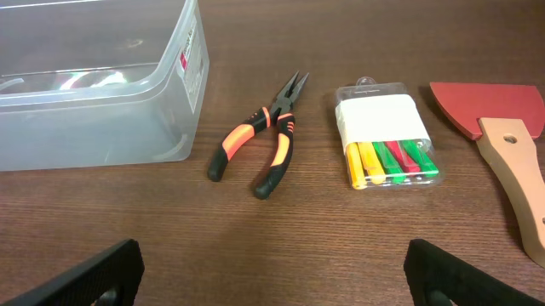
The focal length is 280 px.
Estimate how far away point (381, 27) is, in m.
0.383
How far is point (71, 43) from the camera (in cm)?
34.3
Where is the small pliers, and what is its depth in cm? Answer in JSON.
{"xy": [277, 116], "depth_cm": 28.0}
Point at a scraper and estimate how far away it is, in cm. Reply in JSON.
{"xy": [496, 111], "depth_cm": 25.3}
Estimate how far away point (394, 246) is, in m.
0.200
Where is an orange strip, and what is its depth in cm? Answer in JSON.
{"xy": [241, 134], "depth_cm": 25.8}
